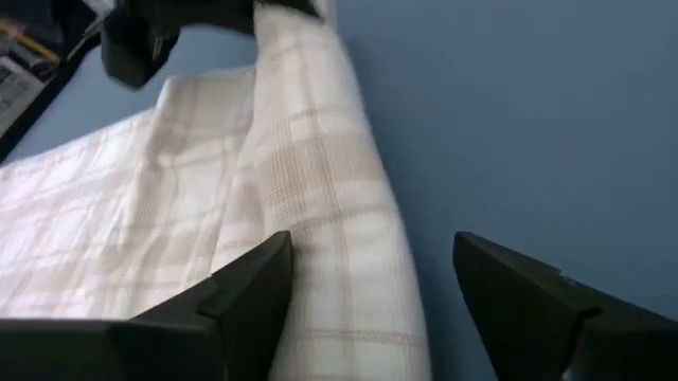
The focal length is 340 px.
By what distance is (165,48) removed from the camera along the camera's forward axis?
233 mm

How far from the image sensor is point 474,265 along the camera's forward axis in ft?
0.30

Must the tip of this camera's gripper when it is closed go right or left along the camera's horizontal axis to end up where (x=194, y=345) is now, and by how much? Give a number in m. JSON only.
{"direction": "left", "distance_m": 0.032}

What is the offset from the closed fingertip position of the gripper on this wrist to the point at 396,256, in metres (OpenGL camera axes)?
(0.007, 0.000, 0.004)

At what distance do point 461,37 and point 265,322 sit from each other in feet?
0.63

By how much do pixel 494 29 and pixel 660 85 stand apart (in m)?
0.09

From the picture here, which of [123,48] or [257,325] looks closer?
[257,325]

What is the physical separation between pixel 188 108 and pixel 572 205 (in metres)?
0.25

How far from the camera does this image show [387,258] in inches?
4.13

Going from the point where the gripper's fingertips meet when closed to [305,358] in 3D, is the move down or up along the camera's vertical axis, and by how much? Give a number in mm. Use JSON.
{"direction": "down", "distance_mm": 25}

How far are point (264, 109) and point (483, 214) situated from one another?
0.336ft

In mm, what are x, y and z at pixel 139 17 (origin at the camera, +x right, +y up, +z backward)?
(-122, 107, -205)

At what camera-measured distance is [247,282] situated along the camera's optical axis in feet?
0.23

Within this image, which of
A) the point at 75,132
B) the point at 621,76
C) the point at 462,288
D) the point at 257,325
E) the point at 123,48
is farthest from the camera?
the point at 75,132

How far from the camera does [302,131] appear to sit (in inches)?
5.33

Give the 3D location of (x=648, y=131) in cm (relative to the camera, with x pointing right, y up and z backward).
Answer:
(11.3, 2.3, -12.5)

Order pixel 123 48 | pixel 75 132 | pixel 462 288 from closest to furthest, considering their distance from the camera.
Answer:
pixel 462 288, pixel 123 48, pixel 75 132

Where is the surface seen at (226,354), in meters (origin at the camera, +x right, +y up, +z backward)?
(-0.020, -0.028, -0.060)

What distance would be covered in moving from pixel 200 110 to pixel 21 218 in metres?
0.19

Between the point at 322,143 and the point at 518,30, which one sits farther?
the point at 518,30

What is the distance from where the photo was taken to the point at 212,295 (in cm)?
6.6

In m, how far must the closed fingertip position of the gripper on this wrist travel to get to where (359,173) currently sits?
0.03

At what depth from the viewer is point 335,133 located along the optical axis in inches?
5.23

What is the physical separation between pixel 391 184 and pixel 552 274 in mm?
89

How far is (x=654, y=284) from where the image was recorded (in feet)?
0.32

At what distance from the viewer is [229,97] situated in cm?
25.7

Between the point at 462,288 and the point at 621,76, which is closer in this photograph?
the point at 462,288
